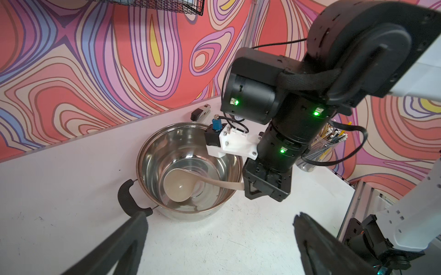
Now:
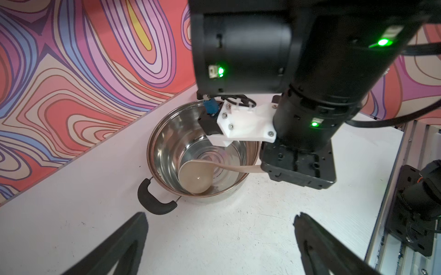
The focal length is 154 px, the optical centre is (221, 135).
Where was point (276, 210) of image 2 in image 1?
[244, 239]
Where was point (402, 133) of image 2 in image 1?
[353, 190]
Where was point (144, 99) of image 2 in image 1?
[139, 106]
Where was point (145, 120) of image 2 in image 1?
[136, 126]
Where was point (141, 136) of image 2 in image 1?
[127, 140]
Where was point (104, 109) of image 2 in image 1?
[97, 106]
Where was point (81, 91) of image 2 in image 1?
[82, 83]
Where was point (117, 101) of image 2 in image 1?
[113, 101]
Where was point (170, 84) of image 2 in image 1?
[167, 99]
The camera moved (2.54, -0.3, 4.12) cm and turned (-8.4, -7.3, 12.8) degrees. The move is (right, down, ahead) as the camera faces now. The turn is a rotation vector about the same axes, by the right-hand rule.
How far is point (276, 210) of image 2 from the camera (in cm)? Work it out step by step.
Match in image 1: (244, 239)
Lens distortion: small, but non-square pixels can throw off triangulation
Depth ≈ 36.8 cm
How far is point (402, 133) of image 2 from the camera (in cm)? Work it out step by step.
Match in image 1: (353, 190)
Lens distortion: small
With the camera's turn undone = (353, 190) rotated by (8.4, 7.3, -12.8) degrees = (394, 136)
Shift in x = 394 - 402 = -8 px, too small to triangulate
Depth ≈ 47.8 cm
